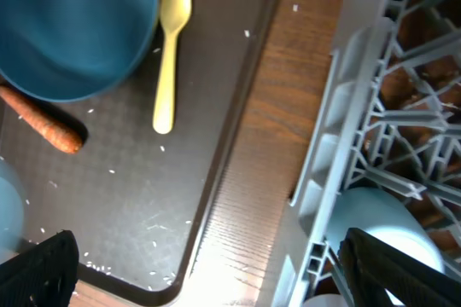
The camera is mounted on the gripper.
Which side edge of the frame is the carrot closest to: right or left?
(a) right
(b) left
Answer: b
If the camera pans steadily, which direction, right or left, keeps the brown tray located at (124, 193) in view the longest?
(a) left
(b) right
Answer: a
Seen from the wrist camera, if the gripper carried a box over to the carrot, which way would the gripper move, left or right?
(a) right
(b) left
Answer: b
